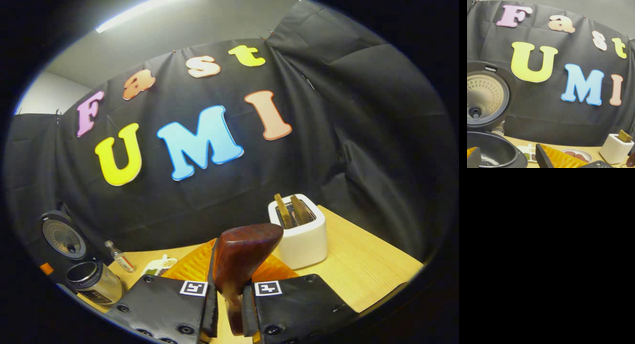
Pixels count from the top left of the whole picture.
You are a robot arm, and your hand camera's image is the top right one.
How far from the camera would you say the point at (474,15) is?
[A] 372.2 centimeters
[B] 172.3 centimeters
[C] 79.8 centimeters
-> C
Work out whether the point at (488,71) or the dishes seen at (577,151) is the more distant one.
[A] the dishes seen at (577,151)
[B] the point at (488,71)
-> A
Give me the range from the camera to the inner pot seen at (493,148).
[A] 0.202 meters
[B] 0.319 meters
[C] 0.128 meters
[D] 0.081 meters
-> B
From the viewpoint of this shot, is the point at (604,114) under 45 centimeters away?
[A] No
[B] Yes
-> A
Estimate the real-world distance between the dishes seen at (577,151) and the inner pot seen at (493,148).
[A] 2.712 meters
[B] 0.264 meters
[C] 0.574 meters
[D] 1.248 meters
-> C
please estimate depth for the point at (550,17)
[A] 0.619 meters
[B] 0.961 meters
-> B
